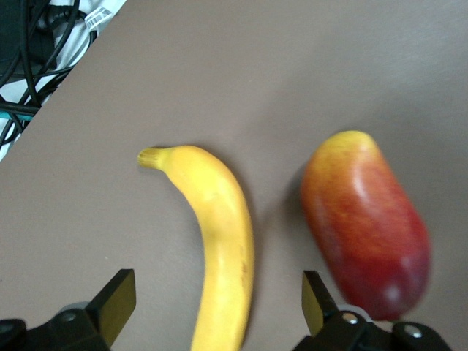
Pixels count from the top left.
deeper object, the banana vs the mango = the banana
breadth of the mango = 6 cm
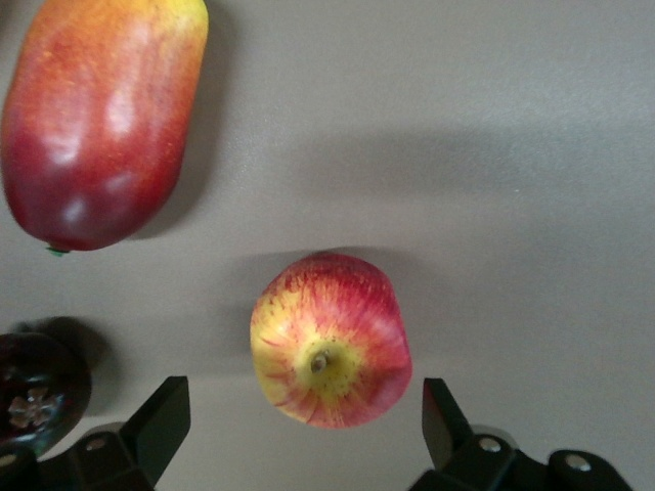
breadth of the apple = 6 cm
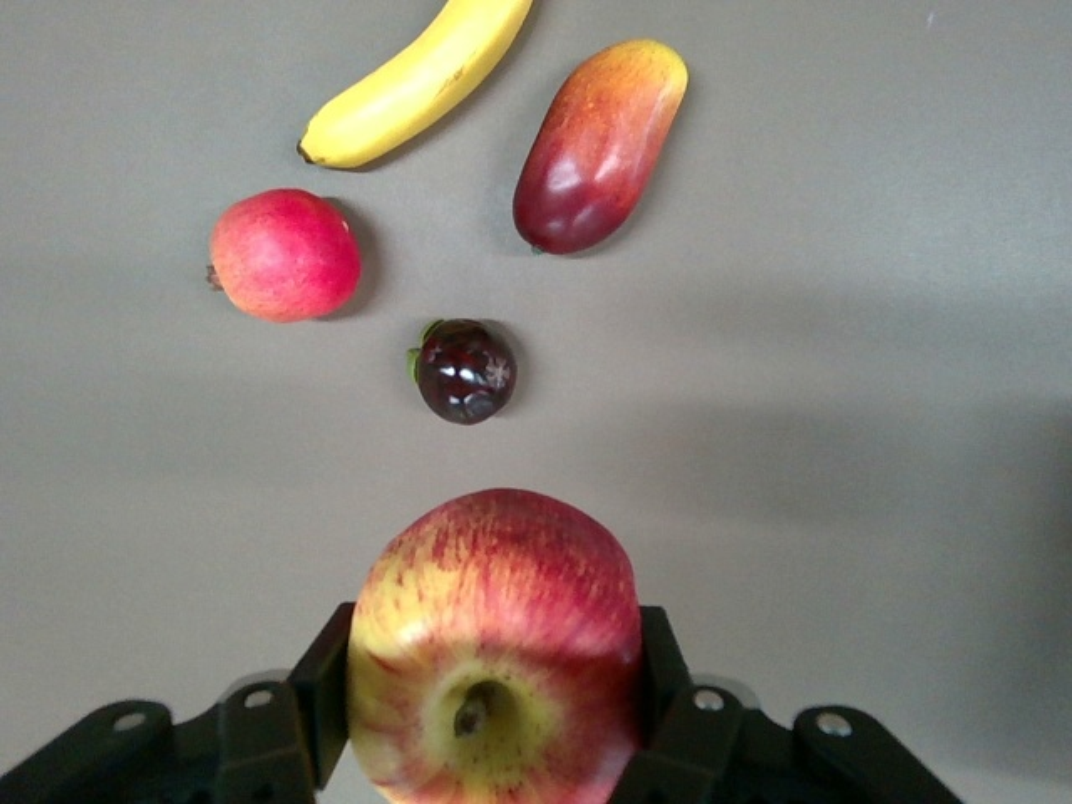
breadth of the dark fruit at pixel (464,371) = 6 cm
